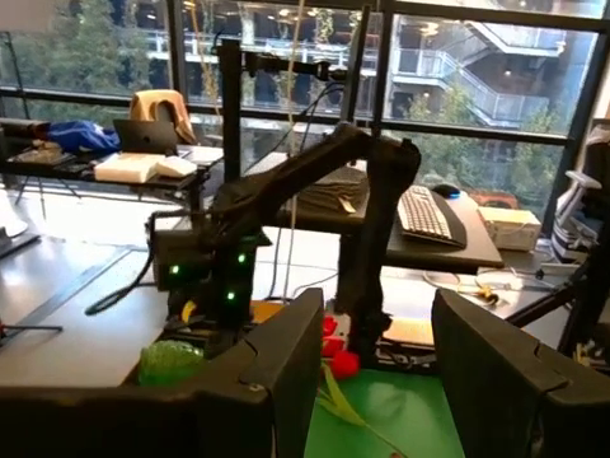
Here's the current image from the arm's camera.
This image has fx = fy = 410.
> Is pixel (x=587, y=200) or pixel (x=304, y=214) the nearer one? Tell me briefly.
pixel (x=304, y=214)
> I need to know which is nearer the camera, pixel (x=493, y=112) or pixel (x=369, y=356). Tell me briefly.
Pixel (x=369, y=356) is nearer.
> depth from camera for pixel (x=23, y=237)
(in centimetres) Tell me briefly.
Estimated at 298 cm.
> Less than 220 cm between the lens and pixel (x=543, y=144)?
no
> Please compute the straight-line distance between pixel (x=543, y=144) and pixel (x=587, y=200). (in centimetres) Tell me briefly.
Around 105 cm.
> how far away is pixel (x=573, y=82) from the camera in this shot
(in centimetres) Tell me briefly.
About 303 cm from the camera.
